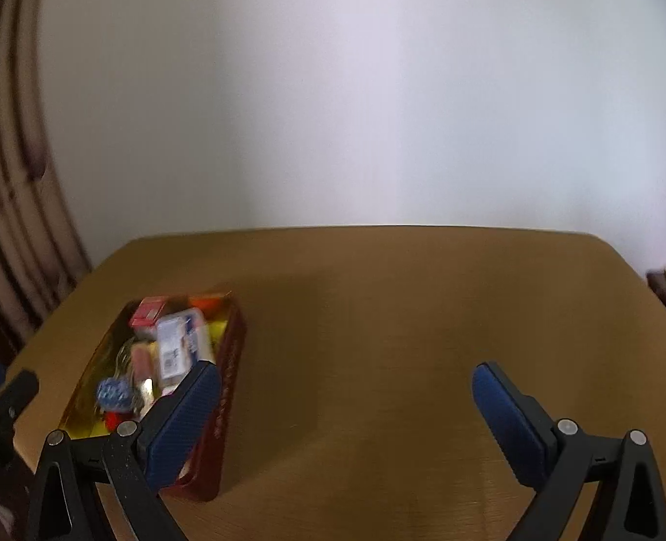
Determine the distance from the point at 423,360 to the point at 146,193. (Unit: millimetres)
737 millimetres

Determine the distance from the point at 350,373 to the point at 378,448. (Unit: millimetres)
92 millimetres

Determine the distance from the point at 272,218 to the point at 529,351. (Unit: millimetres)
549 millimetres

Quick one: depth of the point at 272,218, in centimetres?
64.4 centimetres

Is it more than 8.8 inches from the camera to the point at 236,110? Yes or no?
Yes

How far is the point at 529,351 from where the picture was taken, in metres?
0.287 metres

